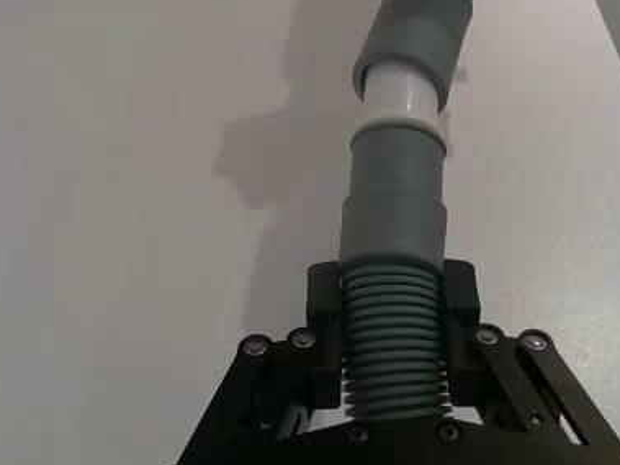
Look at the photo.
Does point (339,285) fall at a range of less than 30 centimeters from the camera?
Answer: yes
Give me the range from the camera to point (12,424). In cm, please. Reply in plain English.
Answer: Roughly 23.2 centimeters from the viewpoint.
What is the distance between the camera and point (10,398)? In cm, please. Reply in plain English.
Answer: Somewhere near 23.8 centimeters.
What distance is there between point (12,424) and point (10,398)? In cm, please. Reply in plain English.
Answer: Just about 1.0 centimeters.
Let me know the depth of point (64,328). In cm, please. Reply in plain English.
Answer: 25.3 centimeters or so.
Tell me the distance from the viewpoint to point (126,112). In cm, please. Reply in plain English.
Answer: That's 31.3 centimeters.
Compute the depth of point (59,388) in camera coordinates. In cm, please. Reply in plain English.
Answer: It's roughly 23.9 centimeters from the lens.
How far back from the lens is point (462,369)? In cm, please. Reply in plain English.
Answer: The depth is 14.8 centimeters.
